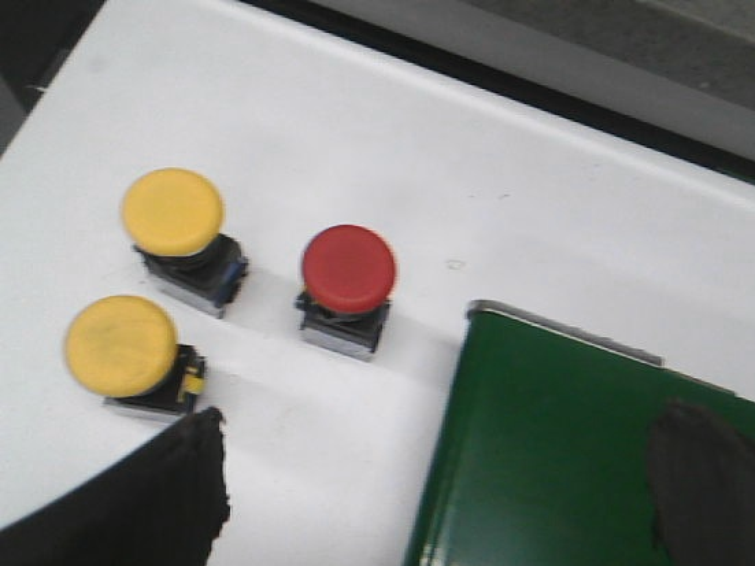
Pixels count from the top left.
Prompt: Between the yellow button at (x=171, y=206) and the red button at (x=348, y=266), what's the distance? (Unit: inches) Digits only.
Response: 2.9

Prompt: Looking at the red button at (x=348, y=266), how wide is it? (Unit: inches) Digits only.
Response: 1.4

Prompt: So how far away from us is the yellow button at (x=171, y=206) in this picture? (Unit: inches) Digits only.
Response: 10.4

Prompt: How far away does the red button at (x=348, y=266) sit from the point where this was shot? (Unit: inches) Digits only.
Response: 10.5

